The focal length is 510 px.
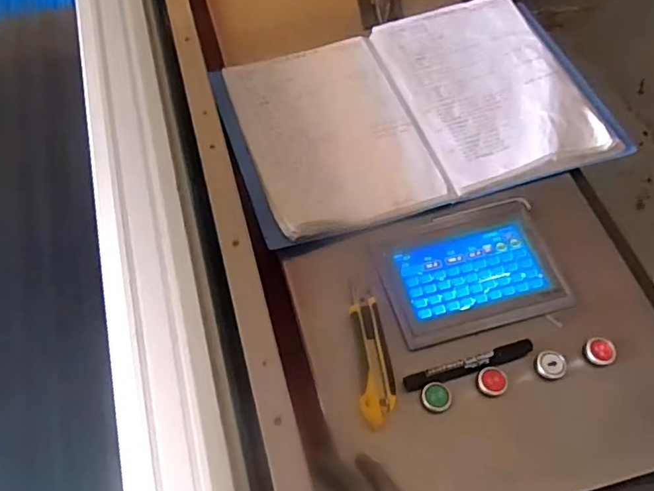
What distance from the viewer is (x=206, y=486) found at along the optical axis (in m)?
0.347

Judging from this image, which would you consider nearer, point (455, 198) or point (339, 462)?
point (339, 462)

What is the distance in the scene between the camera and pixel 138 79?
0.581 m

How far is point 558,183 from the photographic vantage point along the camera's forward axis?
0.659m

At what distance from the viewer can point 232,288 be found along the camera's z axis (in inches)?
18.13

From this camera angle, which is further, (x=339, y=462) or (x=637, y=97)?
(x=637, y=97)

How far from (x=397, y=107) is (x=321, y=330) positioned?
0.329 m

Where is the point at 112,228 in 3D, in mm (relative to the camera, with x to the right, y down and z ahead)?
(-201, -14, 479)

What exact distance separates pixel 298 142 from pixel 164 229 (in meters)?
0.268

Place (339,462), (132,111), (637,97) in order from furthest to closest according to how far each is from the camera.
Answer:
(637,97) → (132,111) → (339,462)

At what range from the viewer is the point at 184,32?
0.657 m

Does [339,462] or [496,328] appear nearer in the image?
[339,462]

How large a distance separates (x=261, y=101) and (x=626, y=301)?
51.1cm

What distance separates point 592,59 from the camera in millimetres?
1986

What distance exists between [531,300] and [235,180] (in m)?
0.346

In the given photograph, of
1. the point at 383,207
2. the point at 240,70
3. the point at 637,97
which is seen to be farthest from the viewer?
the point at 637,97

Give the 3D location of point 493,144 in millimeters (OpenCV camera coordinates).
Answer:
(206, -121, 665)

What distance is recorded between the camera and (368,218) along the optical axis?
2.017 ft

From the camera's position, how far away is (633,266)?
60.7cm

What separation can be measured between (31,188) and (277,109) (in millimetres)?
331

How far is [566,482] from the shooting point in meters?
0.487

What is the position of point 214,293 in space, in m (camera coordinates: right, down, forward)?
(-0.104, 0.047, 0.471)

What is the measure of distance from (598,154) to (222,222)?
474 mm
